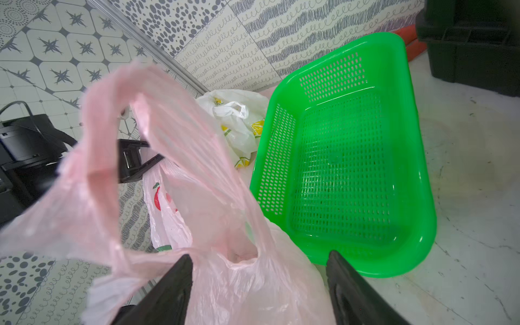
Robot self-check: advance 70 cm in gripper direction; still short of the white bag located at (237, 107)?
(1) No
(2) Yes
1
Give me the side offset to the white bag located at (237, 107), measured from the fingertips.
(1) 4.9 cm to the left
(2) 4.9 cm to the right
1
